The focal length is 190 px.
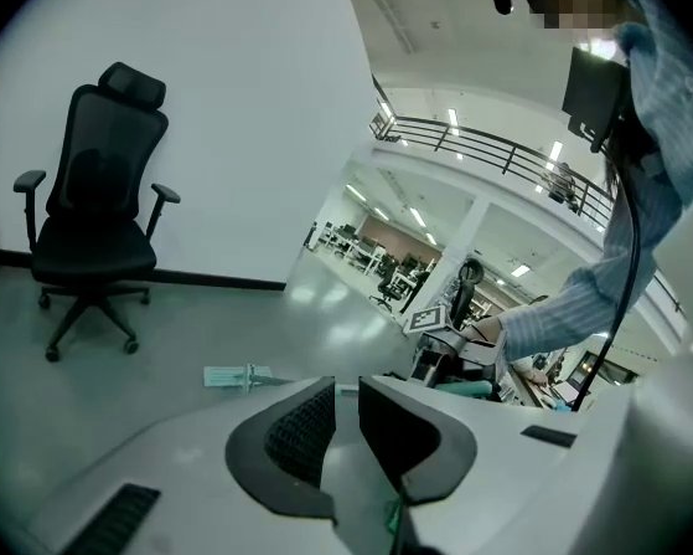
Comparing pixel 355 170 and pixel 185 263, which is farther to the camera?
pixel 355 170

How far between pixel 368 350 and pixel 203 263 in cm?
166.2

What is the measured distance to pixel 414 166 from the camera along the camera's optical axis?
9.795ft

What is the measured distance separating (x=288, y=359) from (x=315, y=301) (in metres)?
1.124

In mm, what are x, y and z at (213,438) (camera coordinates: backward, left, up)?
(-43, 45, -54)

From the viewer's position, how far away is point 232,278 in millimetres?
1440

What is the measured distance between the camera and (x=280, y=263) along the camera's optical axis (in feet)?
5.631

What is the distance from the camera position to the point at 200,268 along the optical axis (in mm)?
1194

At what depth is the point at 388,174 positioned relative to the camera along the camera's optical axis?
154.67 inches

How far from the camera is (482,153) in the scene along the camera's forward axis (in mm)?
2457

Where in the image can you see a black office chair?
[97,237]

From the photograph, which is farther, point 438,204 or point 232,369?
point 438,204

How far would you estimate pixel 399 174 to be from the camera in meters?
3.463

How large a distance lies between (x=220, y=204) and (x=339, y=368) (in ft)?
4.735

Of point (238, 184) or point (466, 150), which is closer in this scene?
point (238, 184)

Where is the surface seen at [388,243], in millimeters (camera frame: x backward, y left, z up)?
(-6003, -1373, 1099)

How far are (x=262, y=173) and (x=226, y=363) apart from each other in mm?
1219

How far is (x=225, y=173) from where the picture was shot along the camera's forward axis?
38.44 inches
